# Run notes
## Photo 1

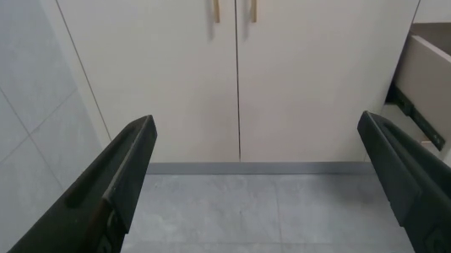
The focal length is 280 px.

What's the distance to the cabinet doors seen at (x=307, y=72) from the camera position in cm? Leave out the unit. 70.4
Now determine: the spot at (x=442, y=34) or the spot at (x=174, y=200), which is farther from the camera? spot at (x=174, y=200)
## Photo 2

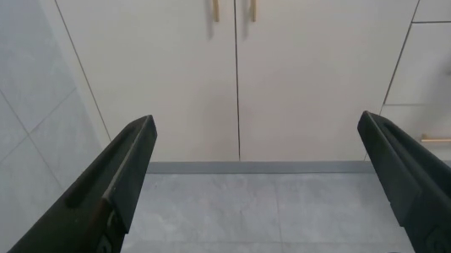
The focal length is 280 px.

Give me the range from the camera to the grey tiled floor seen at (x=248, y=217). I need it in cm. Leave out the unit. 86.6
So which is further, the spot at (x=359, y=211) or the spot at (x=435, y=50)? spot at (x=359, y=211)
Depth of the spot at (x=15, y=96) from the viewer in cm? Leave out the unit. 56.9
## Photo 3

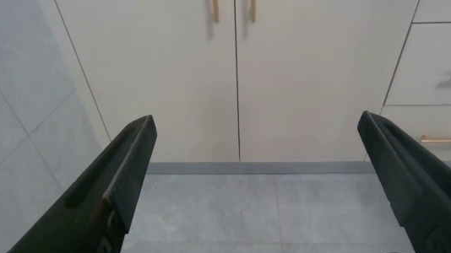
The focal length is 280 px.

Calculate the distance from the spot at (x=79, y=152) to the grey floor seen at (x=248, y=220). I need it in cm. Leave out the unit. 53.7
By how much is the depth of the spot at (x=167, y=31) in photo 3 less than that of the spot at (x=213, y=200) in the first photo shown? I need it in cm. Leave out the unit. 27.5
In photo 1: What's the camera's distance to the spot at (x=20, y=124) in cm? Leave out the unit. 57.9
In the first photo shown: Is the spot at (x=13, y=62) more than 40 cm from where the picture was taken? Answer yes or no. Yes
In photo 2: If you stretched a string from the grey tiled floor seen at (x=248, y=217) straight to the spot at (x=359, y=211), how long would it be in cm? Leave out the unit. 36.1
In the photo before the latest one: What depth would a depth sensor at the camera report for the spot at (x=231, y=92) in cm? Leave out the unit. 75.4
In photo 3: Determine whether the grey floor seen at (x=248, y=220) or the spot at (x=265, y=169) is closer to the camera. grey floor seen at (x=248, y=220)
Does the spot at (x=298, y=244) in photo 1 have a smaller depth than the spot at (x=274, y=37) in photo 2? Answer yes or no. No
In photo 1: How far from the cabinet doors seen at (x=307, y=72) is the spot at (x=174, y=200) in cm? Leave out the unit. 60.6
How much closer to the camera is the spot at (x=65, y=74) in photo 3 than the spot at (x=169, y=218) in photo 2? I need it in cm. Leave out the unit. 16.1
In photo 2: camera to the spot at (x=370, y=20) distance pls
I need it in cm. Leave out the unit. 61.3
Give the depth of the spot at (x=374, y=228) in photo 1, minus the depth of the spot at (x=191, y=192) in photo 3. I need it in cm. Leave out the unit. -17.1
